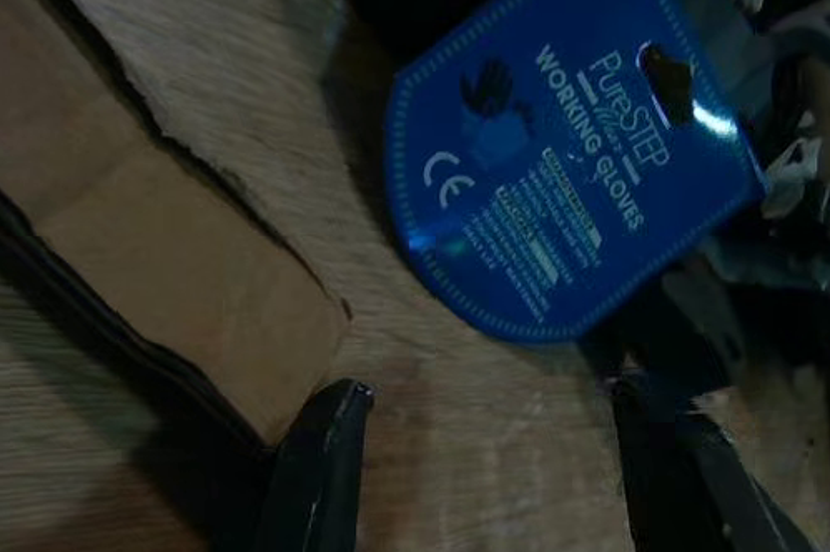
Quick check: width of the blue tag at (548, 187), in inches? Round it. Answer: approximately 3 in
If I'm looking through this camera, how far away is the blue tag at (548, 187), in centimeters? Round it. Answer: approximately 13 cm
